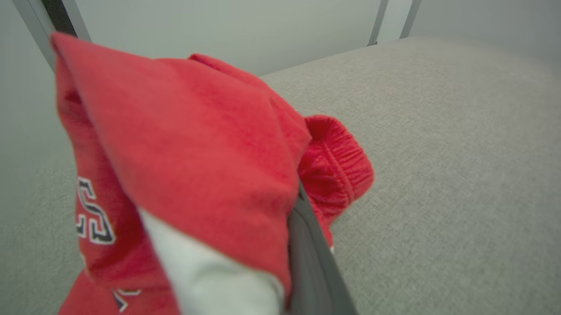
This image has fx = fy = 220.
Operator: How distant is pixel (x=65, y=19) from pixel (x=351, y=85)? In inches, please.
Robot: 18.0 inches
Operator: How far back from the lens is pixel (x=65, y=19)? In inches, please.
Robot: 12.3 inches
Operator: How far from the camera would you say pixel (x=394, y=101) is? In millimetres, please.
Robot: 260 millimetres
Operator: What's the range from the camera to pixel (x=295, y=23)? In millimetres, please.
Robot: 605 millimetres
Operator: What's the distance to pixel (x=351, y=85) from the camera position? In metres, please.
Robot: 0.293 metres
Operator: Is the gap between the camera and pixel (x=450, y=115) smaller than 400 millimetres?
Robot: yes
